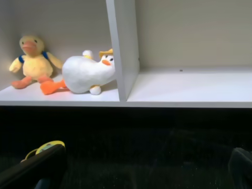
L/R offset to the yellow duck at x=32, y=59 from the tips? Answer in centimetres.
28.4 cm left.

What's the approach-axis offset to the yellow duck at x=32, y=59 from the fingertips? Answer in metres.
0.322 m.

